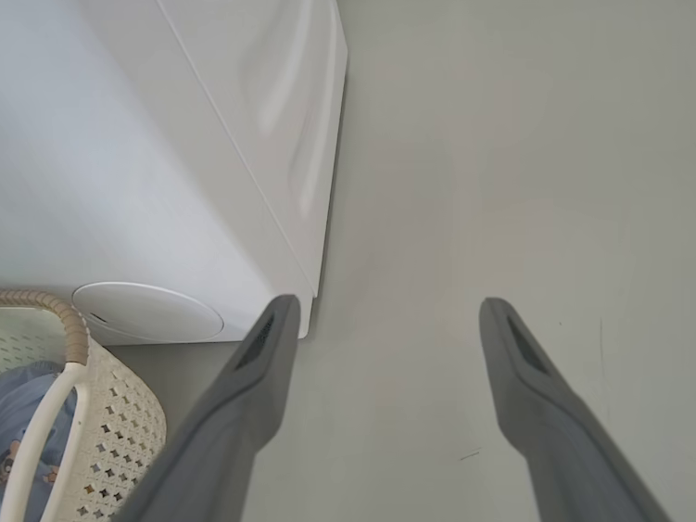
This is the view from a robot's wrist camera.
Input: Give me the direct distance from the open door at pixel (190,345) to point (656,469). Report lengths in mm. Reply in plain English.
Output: There isn't an open door in this view.
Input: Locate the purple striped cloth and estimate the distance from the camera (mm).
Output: The camera can't see the purple striped cloth from here.
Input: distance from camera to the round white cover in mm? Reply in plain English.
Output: 356 millimeters or so.
